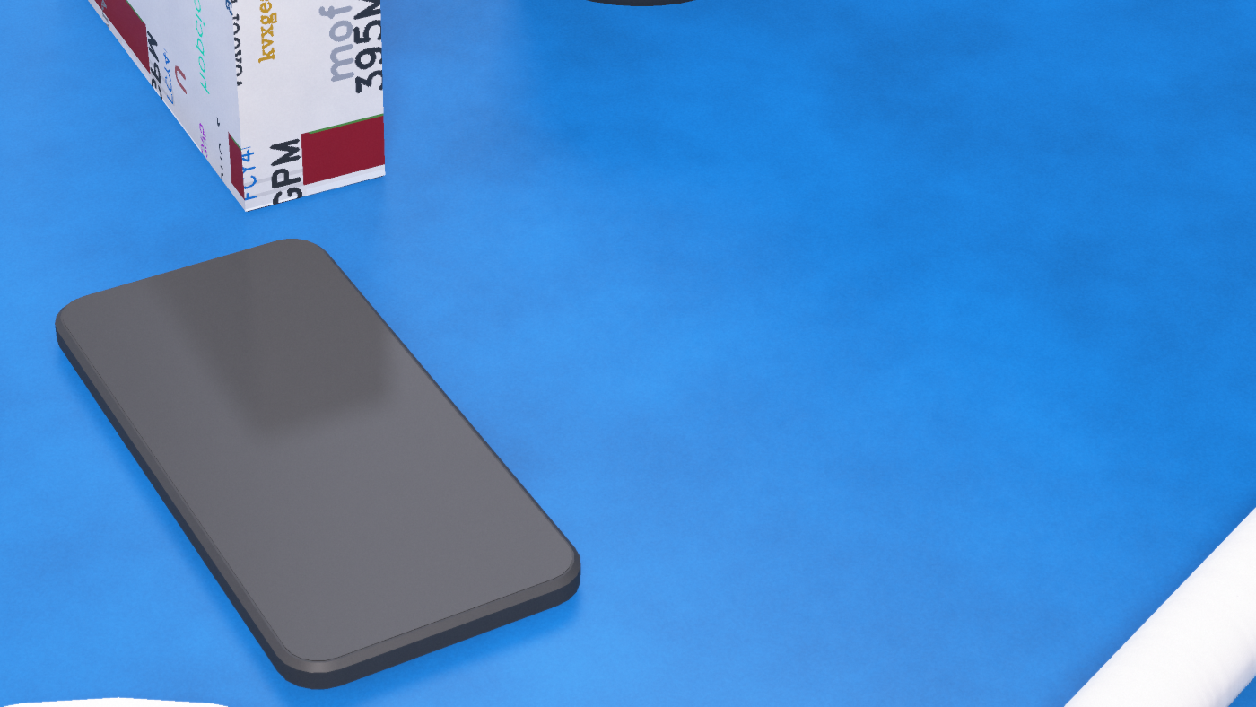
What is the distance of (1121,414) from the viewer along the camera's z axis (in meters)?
0.658

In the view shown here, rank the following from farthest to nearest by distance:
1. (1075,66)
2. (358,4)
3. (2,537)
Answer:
(1075,66) → (358,4) → (2,537)

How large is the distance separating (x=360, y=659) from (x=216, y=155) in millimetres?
206

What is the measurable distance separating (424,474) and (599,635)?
0.062 meters

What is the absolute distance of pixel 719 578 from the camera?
0.605 metres

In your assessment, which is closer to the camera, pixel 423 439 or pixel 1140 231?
pixel 423 439

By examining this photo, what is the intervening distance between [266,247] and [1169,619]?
0.855ft

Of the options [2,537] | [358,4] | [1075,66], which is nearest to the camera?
[2,537]

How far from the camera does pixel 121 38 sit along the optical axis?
781 mm

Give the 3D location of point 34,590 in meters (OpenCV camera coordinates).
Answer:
(-0.134, 0.054, 0.594)

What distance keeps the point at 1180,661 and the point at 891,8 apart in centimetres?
32.0

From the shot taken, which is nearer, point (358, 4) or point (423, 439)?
point (423, 439)

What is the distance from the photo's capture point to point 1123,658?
0.554 metres

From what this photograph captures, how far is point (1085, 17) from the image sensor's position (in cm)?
81.8

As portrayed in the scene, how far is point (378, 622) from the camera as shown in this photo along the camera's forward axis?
0.577m

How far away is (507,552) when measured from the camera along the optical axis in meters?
0.597

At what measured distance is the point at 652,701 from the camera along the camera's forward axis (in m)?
0.572

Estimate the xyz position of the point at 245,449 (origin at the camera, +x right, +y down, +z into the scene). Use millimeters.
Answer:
(-91, 23, 623)

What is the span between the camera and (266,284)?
0.676 meters

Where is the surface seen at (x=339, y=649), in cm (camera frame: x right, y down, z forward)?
(-6.3, 6.4, 57.0)

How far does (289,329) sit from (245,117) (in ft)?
0.229

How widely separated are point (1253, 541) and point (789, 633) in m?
0.105
